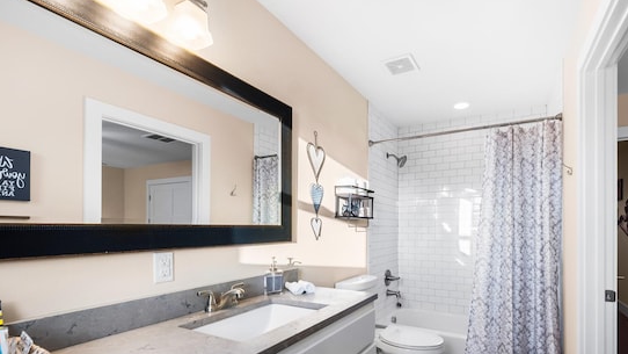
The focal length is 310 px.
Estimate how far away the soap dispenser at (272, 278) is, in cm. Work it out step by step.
Opposite edges: (273, 256), (273, 294)
True size ~ 20.5 cm
Size in the image = 294 - 256 = 38 px
Distance = focal length * true size / size in the image = 310 * 20.5 / 38 = 167.2 cm
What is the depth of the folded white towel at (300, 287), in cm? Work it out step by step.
Opposite edges: (285, 288), (315, 285)
True size ~ 16.1 cm
Size in the image = sqrt((315 - 285)**2 + (288 - 285)**2) = 30 px
Distance = focal length * true size / size in the image = 310 * 16.1 / 30 = 166.4 cm
